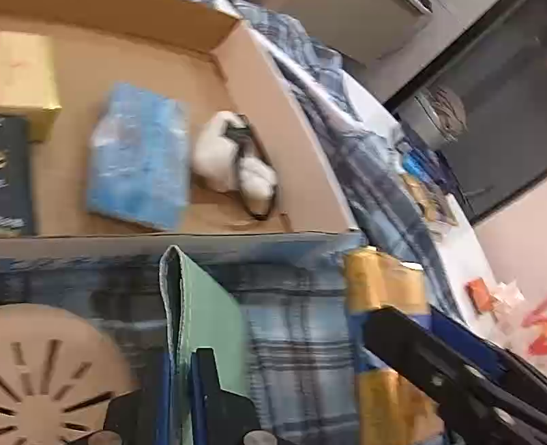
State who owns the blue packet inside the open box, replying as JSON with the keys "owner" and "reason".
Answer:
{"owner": null, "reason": "The photo can't show who owns it."}
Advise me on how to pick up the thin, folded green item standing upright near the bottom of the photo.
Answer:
Grip it gently by its sides so that it doesn't bend or crease.
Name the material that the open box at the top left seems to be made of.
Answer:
Cardboard
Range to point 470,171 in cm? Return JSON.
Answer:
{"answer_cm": 310.6}
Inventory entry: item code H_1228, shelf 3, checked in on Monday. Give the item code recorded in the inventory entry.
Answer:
H_1228
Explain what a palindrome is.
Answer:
A palindrome is a word or phrase that reads the same backwards as forwards, such as "level".
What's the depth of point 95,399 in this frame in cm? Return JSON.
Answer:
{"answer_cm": 12.0}
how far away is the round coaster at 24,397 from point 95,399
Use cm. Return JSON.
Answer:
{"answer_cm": 2.4}
